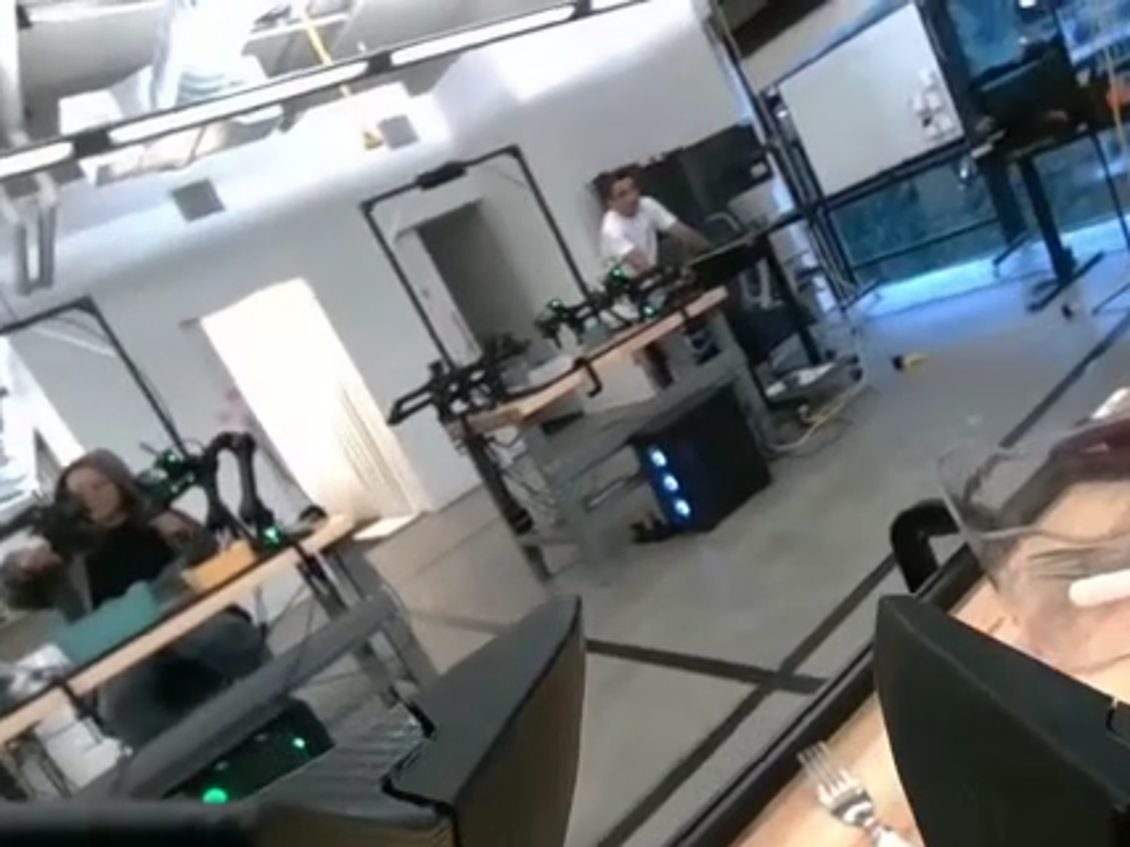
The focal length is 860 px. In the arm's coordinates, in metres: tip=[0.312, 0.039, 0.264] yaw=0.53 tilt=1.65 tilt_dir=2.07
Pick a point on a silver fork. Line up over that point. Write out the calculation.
Silver fork: at (842, 795)
Going straight down, the gripper lands: below the picture
Gap right in the picture ≈ -0.013 m
Gap up in the picture ≈ 0.334 m
Picture right, in the arm's axes = (cos(yaw), sin(yaw)) = (cos(0.53), sin(0.53)) = (0.863, 0.506)
Picture up, in the arm's axes = (-sin(yaw), cos(yaw)) = (-0.506, 0.863)
Move = gap right * picture right + gap up * picture up = -0.013 * (0.863, 0.506) + 0.334 * (-0.506, 0.863) = (-0.180, 0.282) m
Target = tip + move = (0.312, 0.039) + (-0.180, 0.282) = (0.132, 0.321) m
Length of the move = sqrt((-0.180)^2 + 0.282^2) = 0.335 m
Already lined up (within 0.02 m)? 0.335 >= 0.02, so no
